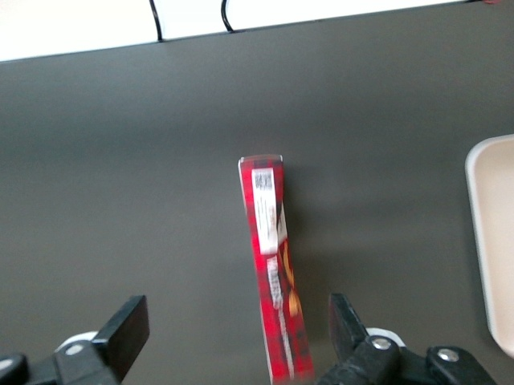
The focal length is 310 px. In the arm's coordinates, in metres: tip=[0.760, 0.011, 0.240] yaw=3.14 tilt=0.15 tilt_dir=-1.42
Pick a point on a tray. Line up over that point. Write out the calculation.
Tray: at (491, 241)
Going straight down, the gripper lands at: (248, 251)
Offset right in the image ≈ 0.294 m
Offset up in the image ≈ -0.010 m, ignoring height (the point only appears above the landing spot because of the viewpoint)
Image right, in the arm's axes = (cos(yaw), sin(yaw)) = (cos(3.14), sin(3.14)) = (-1.000, 0.002)
Image up, in the arm's axes = (-sin(yaw), cos(yaw)) = (-0.002, -1.000)
Move = offset right × image right + offset up × image up = 0.294 × (-1.000, 0.002) + (-0.010) × (-0.002, -1.000) = (-0.294, 0.011) m
Goal = tip + move = (0.760, 0.011) + (-0.294, 0.011) = (0.466, 0.022) m
Distance to move = √((-0.294)² + 0.011²) = 0.294 m
Lined up already (within 0.02 m)? 0.294 ≥ 0.02, so no
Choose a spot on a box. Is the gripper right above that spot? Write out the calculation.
Box: at (273, 265)
Going straight down, the gripper lands at: (248, 251)
Offset right in the image ≈ 0.023 m
Offset up in the image ≈ -0.013 m
Image right, in the arm's axes = (cos(yaw), sin(yaw)) = (cos(3.14), sin(3.14)) = (-1.000, 0.002)
Image up, in the arm's axes = (-sin(yaw), cos(yaw)) = (-0.002, -1.000)
Move = offset right × image right + offset up × image up = 0.023 × (-1.000, 0.002) + (-0.013) × (-0.002, -1.000) = (-0.023, 0.013) m
Goal = tip + move = (0.760, 0.011) + (-0.023, 0.013) = (0.737, 0.024) m
Distance to move = √((-0.023)² + 0.013²) = 0.026 m
Lined up (within 0.02 m)? 0.026 ≥ 0.02, so no
